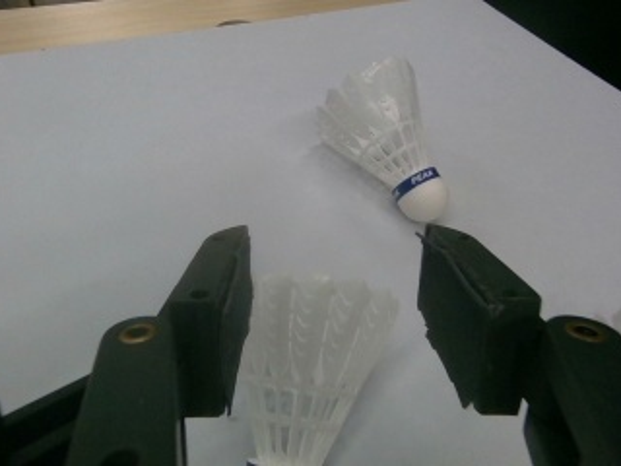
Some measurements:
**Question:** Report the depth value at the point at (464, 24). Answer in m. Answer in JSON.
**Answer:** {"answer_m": 0.39}

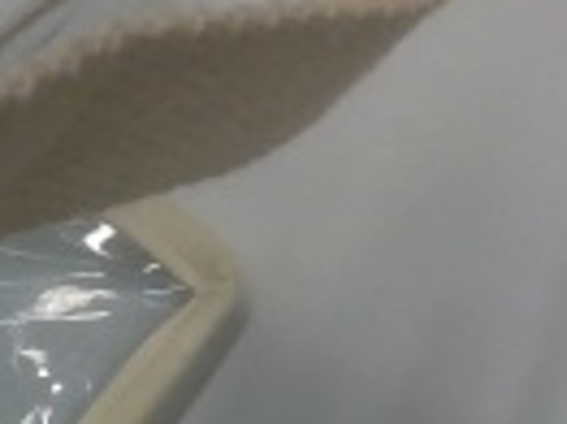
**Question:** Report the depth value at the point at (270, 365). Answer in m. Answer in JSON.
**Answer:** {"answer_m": 0.19}

